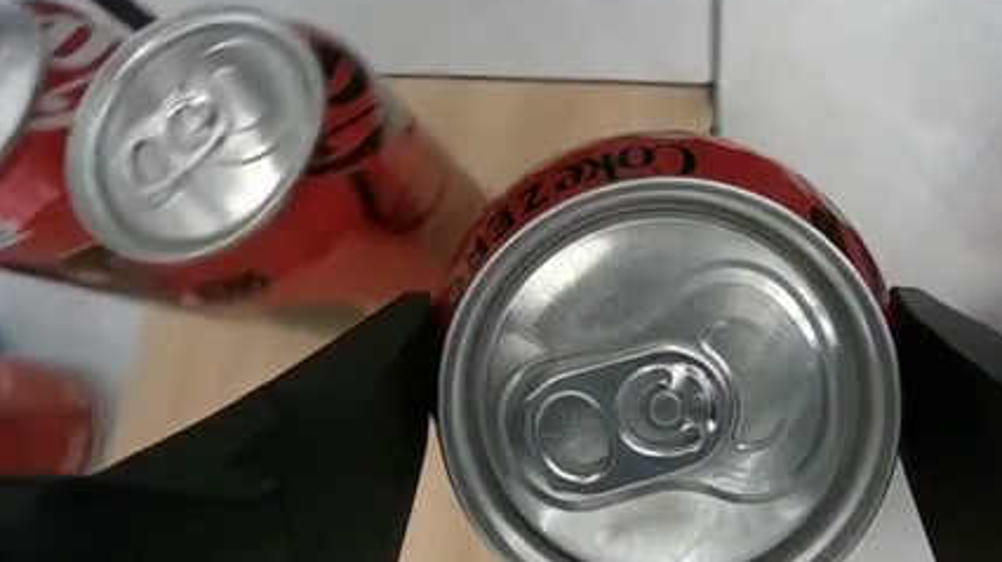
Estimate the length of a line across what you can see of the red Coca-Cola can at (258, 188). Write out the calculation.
Physical span ≈ 6.1 cm
Opposite edges: (170, 297), (361, 64)
Apparent span = √((361 − 170)² + (297 − 64)²) = 301 px
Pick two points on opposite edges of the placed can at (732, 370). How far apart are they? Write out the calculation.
Physical span ≈ 5.3 cm
Opposite edges: (443, 370), (897, 370)
Apparent span = 897 − 443 = 454 px
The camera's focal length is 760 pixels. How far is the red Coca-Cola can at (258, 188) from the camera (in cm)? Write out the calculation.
Distance = focal length × physical span / apparent span = 760 × 6.1 / 301 = 15.4 cm
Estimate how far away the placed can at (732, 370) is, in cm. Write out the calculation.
Distance = focal length × physical span / apparent span = 760 × 5.3 / 454 = 8.9 cm
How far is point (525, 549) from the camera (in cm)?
9.1
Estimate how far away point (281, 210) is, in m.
0.145
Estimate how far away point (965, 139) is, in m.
0.286
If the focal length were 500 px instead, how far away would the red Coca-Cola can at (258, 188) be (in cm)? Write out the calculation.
Distance = focal length × physical span / apparent span = 500 × 6.1 / 301 = 10.1 cm
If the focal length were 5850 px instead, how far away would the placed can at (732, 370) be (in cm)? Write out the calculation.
Distance = focal length × physical span / apparent span = 5850 × 5.3 / 454 = 68.3 cm
